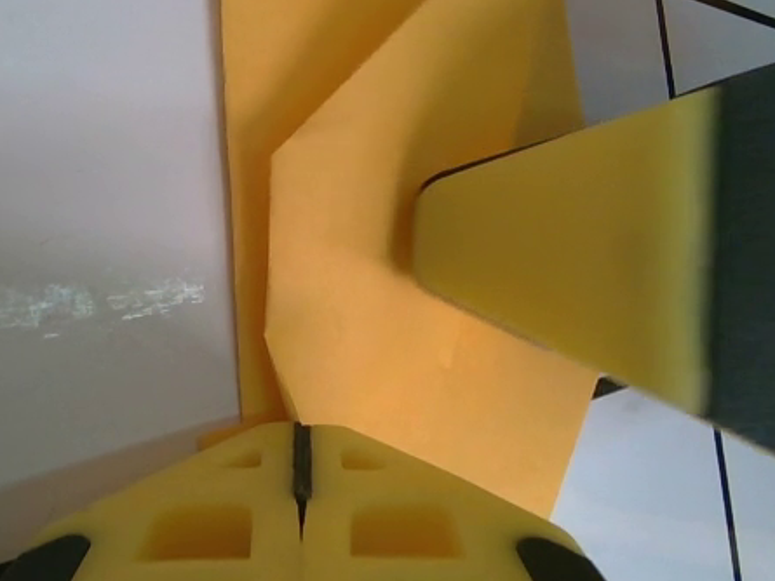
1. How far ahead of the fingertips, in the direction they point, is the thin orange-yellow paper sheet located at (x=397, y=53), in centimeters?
approx. 4.3 cm
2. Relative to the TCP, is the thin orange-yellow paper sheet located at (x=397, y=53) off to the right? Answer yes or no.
yes
